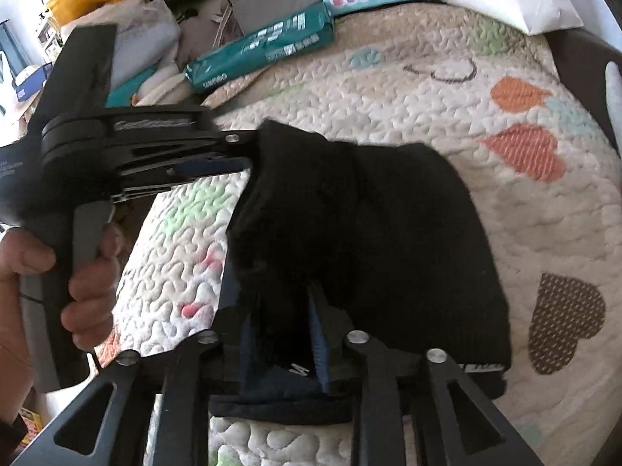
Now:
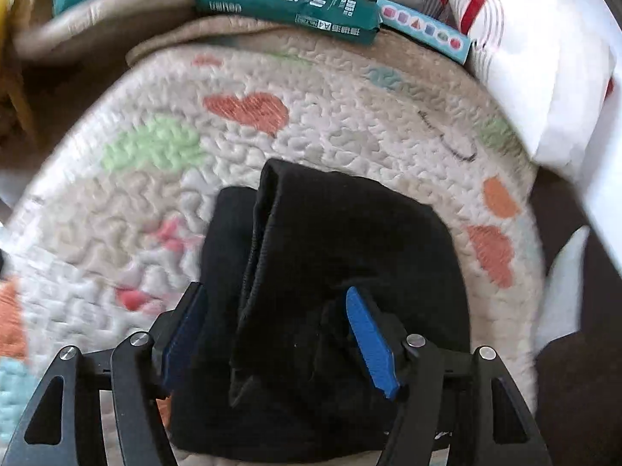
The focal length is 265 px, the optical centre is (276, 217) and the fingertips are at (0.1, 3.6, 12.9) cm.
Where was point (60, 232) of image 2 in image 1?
[142, 285]
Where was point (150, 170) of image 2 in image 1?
[193, 223]
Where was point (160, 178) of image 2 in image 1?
[200, 225]
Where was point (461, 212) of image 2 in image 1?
[471, 130]
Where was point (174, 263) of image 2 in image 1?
[215, 277]
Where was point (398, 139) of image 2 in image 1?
[387, 102]
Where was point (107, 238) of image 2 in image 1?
[171, 276]
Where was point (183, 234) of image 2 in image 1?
[219, 255]
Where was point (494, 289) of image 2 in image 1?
[543, 187]
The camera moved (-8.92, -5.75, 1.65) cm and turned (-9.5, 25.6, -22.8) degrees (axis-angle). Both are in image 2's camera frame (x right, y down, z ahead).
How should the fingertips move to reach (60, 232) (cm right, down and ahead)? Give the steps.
Match in image 1: (142, 285)
Lens distortion: too large to triangulate
Depth ≈ 16.0 cm
Right of the camera ≈ -17.4 cm
Down from the camera ≈ 1.1 cm
Offset = (right, down, depth) - fingertips = (-17.4, 1.1, 16.0) - (0.1, 3.6, 12.9) = (-17.5, -2.5, 3.1) cm
Would the fingertips close on that exact spot? no
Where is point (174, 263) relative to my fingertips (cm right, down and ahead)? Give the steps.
Match in image 1: (215, 277)
Lens distortion: small
Corrected for the turn = (215, 277) rotated by (9.5, -25.6, 22.8) degrees = (55, 180)
Disparity in x = 55 - 174 = -119 px
Pixels from centre = 55 - 276 = -221 px
Depth = (focal length × move right - pixels from centre × move ahead) / disparity = (265 × (-8.92) - (-221) × 1.65) / (-119) = (-2363.8 - (-364.65)) / (-119) = -1999.15 / (-119) = 16.8 cm
Right of the camera ≈ -6.9 cm
Down from the camera ≈ 3.1 cm
Offset = (right, down, depth) - fingertips = (-6.9, 3.1, 16.8) - (0.1, 3.6, 12.9) = (-7.0, -0.5, 3.9) cm
Would the fingertips close on that exact spot? no
